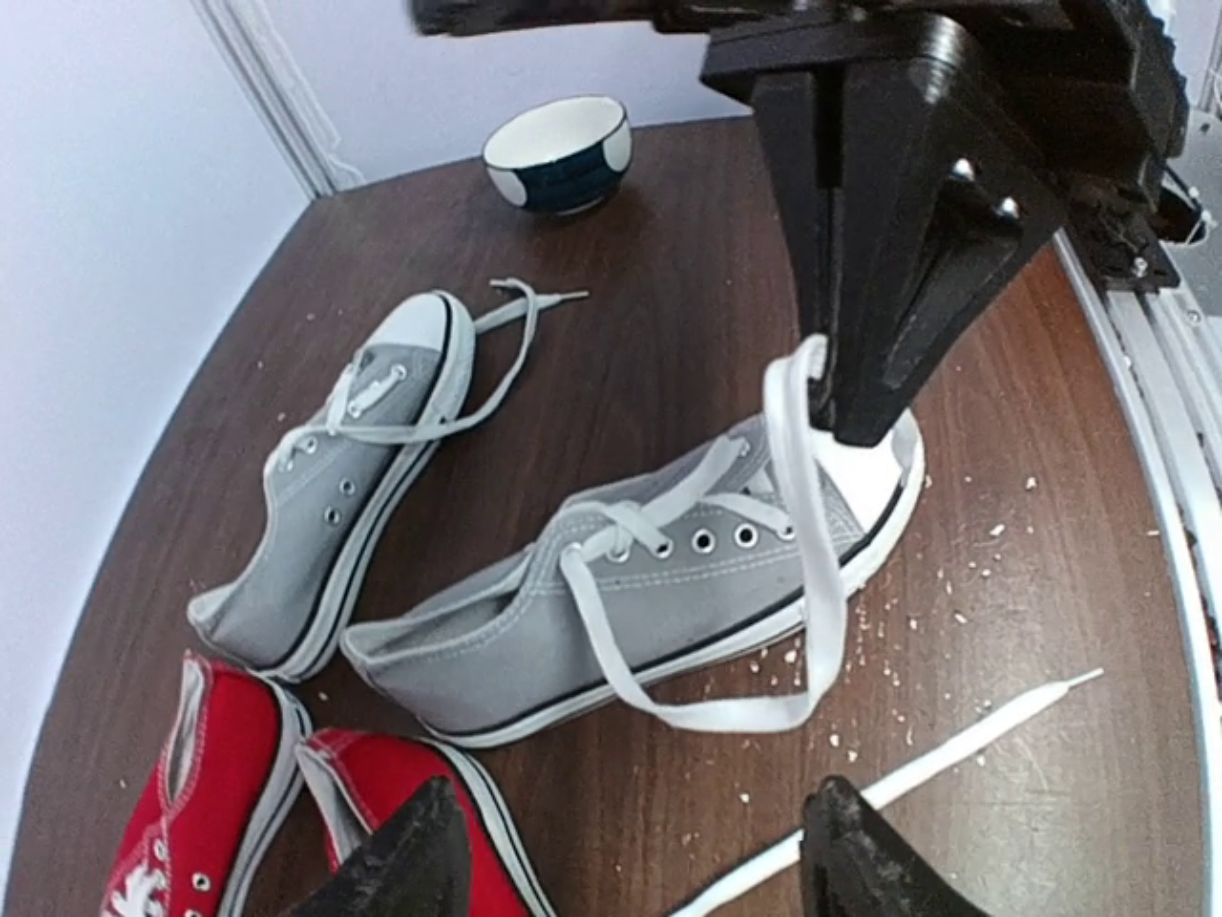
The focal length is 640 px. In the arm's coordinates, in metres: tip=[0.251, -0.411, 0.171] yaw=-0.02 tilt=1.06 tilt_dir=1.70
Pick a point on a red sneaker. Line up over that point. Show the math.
Red sneaker: pixel (222, 788)
Going straight down, the gripper lands at: (741, 847)
Error right in the picture ≈ -0.217 m
Error up in the picture ≈ 0.006 m
Picture right, in the arm's axes = (cos(yaw), sin(yaw)) = (cos(-0.02), sin(-0.02)) = (1.000, -0.020)
Picture up, in the arm's axes = (-sin(yaw), cos(yaw)) = (0.020, 1.000)
Move = error right * picture right + error up * picture up = -0.217 * (1.000, -0.020) + 0.006 * (0.020, 1.000) = (-0.217, 0.010) m
New position = tip + move = (0.251, -0.411) + (-0.217, 0.010) = (0.034, -0.401) m
Distance to move = sqrt((-0.217)^2 + 0.010^2) = 0.217 m
Already lined up (within 0.02 m)? 0.217 >= 0.02, so no
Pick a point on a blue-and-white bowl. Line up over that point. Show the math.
Blue-and-white bowl: pixel (562, 167)
Going straight down, the gripper lands at: (741, 847)
Error right in the picture ≈ -0.075 m
Error up in the picture ≈ 0.400 m
Picture right, in the arm's axes = (cos(yaw), sin(yaw)) = (cos(-0.02), sin(-0.02)) = (1.000, -0.020)
Picture up, in the arm's axes = (-sin(yaw), cos(yaw)) = (0.020, 1.000)
Move = error right * picture right + error up * picture up = -0.075 * (1.000, -0.020) + 0.400 * (0.020, 1.000) = (-0.067, 0.402) m
New position = tip + move = (0.251, -0.411) + (-0.067, 0.402) = (0.184, -0.009) m
Distance to move = sqrt((-0.067)^2 + 0.402^2) = 0.408 m
Already lined up (within 0.02 m)? 0.408 >= 0.02, so no
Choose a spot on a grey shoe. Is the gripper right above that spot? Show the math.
Grey shoe: pixel (659, 574)
Going straight down, the gripper lands at: (741, 847)
Error right in the picture ≈ -0.019 m
Error up in the picture ≈ 0.097 m
Picture right, in the arm's axes = (cos(yaw), sin(yaw)) = (cos(-0.02), sin(-0.02)) = (1.000, -0.020)
Picture up, in the arm's axes = (-sin(yaw), cos(yaw)) = (0.020, 1.000)
Move = error right * picture right + error up * picture up = -0.019 * (1.000, -0.020) + 0.097 * (0.020, 1.000) = (-0.017, 0.097) m
New position = tip + move = (0.251, -0.411) + (-0.017, 0.097) = (0.234, -0.314) m
Distance to move = sqrt((-0.017)^2 + 0.097^2) = 0.098 m
Lined up (within 0.02 m)? 0.098 >= 0.02, so no
